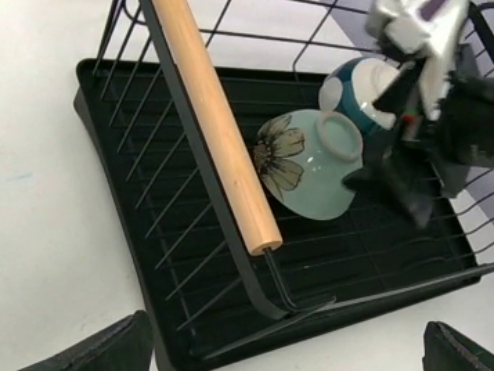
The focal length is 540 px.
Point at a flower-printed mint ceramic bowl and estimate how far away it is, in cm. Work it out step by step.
Location: (307, 148)
Endpoints: (307, 110), (307, 218)
Size in the image = 218 - 110 = 108 px
True size ≈ 10.2 cm
Depth = focal length * true size / size in the image = 540 * 10.2 / 108 = 51.0 cm
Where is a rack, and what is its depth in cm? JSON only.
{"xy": [244, 277], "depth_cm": 31.8}
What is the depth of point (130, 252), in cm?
44.6
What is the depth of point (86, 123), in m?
0.484
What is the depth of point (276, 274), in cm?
28.6
